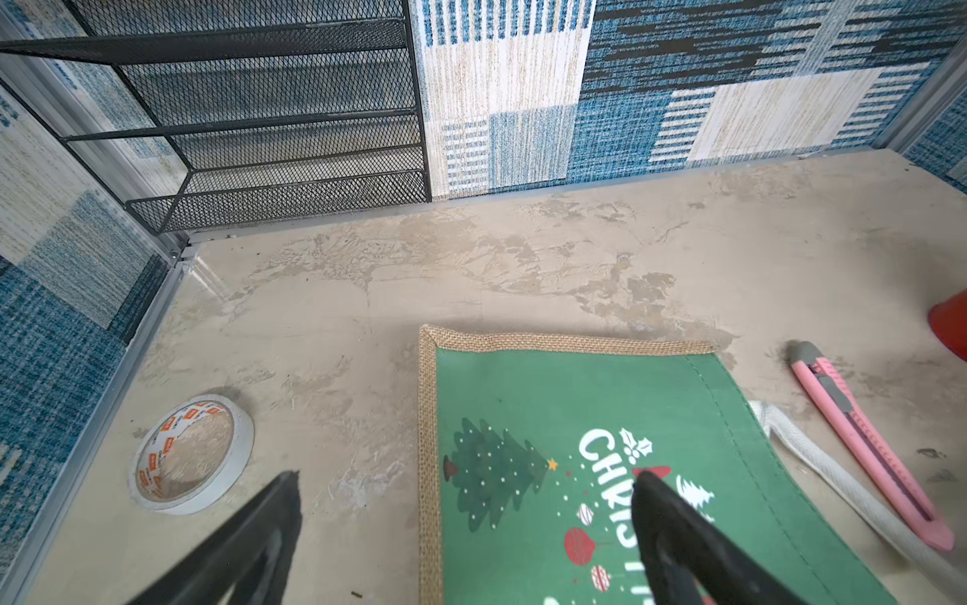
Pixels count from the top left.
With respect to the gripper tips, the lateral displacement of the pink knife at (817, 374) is 32.9 cm right.
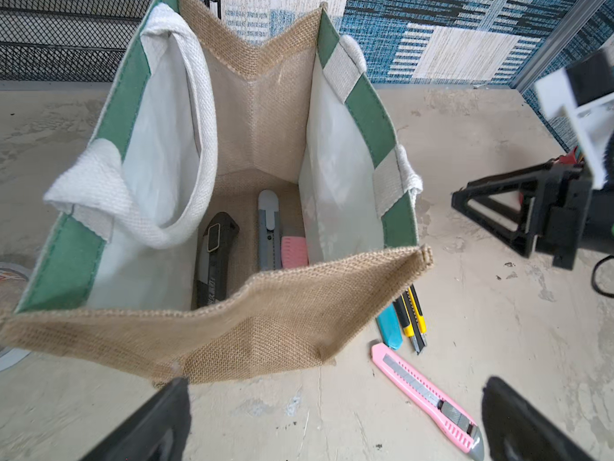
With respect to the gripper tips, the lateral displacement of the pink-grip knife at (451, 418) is 13.3 cm right.
